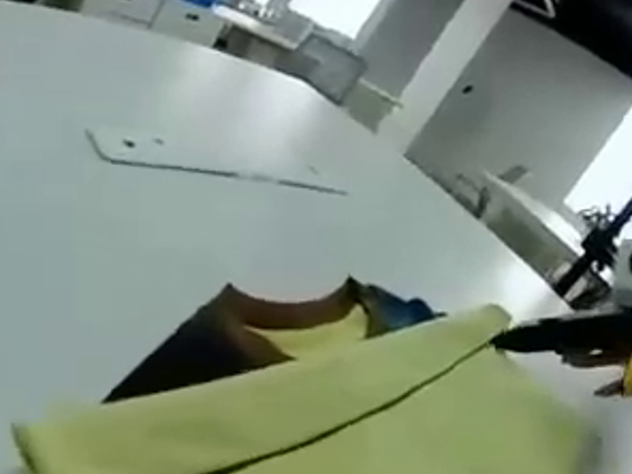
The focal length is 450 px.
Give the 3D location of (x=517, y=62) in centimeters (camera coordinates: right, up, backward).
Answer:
(231.3, 213.3, -465.8)

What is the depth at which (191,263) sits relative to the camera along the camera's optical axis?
10.04 inches

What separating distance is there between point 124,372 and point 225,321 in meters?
0.053

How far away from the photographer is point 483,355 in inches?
13.22

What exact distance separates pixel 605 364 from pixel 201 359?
35.5cm

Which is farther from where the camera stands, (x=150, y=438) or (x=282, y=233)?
(x=282, y=233)

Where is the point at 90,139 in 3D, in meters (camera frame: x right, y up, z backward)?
(-0.175, 0.081, -0.317)

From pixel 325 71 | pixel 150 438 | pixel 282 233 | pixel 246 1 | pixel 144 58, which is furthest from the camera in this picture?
pixel 246 1

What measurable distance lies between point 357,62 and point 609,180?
3.246 meters

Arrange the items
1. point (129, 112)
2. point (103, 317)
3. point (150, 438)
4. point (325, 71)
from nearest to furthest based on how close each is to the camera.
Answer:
point (150, 438), point (103, 317), point (129, 112), point (325, 71)

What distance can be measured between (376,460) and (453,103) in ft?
17.847

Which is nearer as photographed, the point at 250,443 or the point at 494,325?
the point at 250,443

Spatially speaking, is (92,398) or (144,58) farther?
(144,58)

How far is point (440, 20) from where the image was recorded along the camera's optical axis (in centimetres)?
391.5

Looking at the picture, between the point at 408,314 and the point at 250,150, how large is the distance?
25.1cm

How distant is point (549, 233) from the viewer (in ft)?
6.471

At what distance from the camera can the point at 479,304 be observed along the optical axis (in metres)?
0.461

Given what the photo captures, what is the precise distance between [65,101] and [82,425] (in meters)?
0.339

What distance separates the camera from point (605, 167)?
13.548 ft

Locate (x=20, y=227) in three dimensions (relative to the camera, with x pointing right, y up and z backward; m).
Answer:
(-0.155, 0.011, -0.200)

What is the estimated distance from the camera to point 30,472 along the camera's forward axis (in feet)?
0.357

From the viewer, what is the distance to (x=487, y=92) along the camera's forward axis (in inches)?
191.01

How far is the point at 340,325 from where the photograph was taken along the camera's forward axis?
27.1 centimetres
